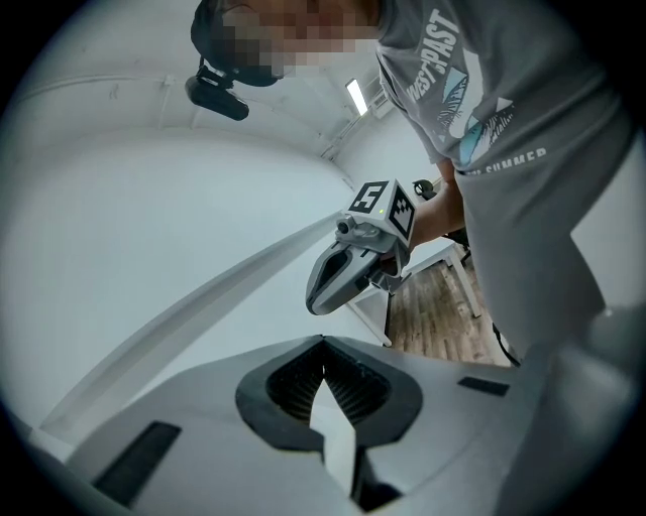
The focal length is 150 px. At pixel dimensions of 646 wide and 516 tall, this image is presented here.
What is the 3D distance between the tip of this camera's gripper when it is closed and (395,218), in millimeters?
144

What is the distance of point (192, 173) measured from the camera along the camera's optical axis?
0.763 metres

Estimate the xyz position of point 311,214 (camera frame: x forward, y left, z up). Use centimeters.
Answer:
(144.1, 11.7, 43.4)

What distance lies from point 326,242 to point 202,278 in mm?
1241

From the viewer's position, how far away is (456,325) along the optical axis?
0.961 meters

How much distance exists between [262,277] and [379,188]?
0.897 metres

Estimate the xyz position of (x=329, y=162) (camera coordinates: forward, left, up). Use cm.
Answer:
(347.1, -15.4, 243.2)

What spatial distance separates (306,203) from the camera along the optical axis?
59.37 inches

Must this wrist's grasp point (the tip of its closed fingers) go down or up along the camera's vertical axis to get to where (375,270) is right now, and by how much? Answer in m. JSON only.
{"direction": "up", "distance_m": 0.036}

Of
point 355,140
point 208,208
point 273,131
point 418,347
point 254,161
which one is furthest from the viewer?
point 355,140

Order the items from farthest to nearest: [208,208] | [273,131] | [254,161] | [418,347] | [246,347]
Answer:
1. [273,131]
2. [254,161]
3. [418,347]
4. [208,208]
5. [246,347]

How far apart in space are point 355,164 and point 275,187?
3114 millimetres

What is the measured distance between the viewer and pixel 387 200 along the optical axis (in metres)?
0.167

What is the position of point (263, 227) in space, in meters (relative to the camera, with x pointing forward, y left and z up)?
(0.952, 0.390, 0.207)

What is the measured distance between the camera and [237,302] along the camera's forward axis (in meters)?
0.741

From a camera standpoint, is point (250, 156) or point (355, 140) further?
point (355, 140)

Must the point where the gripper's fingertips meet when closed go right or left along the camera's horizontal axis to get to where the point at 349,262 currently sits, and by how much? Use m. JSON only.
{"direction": "right", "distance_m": 0.026}

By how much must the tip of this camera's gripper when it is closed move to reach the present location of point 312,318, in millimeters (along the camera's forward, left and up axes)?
(894, 84, -362)

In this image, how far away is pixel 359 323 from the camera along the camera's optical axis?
1.292m

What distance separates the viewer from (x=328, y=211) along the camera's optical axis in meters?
1.751

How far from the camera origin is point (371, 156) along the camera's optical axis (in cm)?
322.5

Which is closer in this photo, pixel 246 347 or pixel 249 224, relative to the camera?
pixel 246 347

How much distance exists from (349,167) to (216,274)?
4.082m

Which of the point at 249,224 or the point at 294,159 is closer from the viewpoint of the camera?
the point at 249,224

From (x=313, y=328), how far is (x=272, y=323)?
293 millimetres

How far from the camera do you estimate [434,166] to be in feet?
8.494

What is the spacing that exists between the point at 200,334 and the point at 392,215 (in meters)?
0.844
